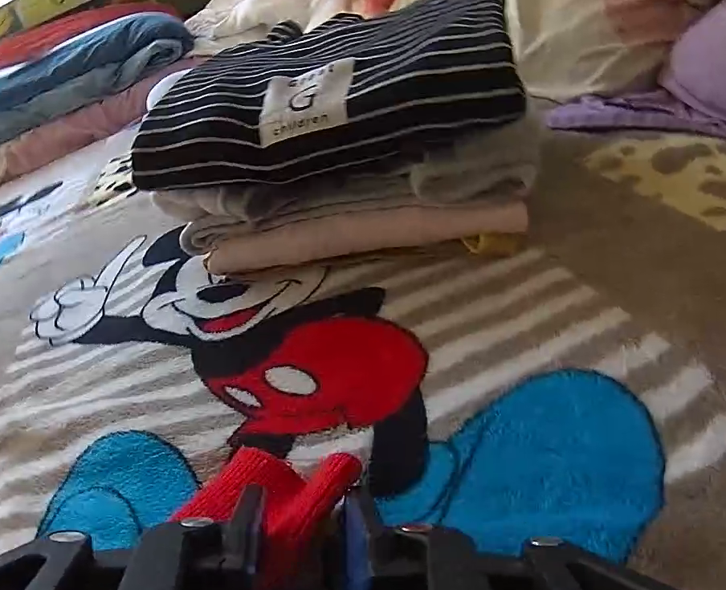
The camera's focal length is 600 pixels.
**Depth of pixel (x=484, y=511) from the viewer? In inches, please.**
5.9 inches.

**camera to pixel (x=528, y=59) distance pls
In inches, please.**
17.5 inches.

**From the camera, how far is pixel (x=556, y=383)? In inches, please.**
7.3 inches.

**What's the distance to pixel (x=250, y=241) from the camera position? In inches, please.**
11.9 inches.

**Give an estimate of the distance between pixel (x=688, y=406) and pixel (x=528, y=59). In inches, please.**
14.3 inches.

